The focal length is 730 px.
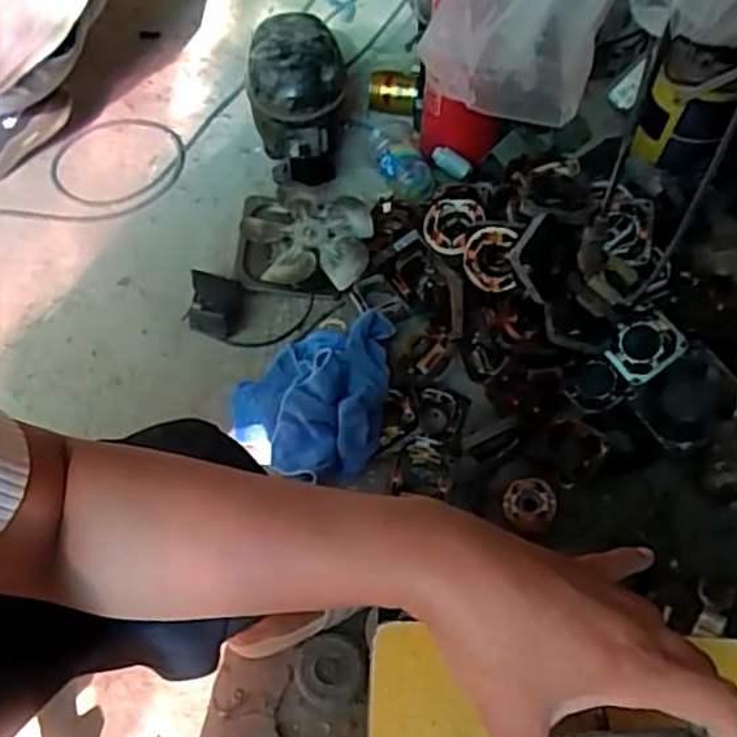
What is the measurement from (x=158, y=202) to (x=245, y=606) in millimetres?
937

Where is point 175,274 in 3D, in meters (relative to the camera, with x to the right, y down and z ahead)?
(-0.282, -0.133, 1.050)

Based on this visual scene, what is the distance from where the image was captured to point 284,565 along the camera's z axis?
1.005 feet

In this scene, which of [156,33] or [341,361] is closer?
[341,361]

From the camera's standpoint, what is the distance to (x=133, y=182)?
118.3 centimetres

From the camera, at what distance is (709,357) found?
0.92 metres

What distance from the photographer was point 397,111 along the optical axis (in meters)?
1.24

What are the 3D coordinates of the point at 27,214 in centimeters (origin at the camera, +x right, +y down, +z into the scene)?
(-52.9, -23.5, 111.6)

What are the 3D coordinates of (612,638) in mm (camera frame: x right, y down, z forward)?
(98, 110, 295)

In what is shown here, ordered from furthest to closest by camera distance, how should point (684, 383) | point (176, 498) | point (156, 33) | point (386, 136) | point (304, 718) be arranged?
point (156, 33)
point (386, 136)
point (684, 383)
point (304, 718)
point (176, 498)

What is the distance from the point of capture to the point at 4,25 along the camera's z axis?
0.88m

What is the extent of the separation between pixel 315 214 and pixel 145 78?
463 millimetres

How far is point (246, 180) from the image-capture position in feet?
3.88

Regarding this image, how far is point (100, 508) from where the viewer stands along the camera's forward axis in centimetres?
32.1

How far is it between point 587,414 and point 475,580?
28.84 inches

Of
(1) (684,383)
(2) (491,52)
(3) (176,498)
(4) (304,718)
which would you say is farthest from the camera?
(1) (684,383)

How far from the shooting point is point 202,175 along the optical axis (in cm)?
117.5

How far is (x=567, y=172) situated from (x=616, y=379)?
274 millimetres

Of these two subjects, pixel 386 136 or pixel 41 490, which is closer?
pixel 41 490

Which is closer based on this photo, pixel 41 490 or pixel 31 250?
pixel 41 490

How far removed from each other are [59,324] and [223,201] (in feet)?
1.02

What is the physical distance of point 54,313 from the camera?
40.85 inches

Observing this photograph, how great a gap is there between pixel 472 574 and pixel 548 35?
46.0 cm
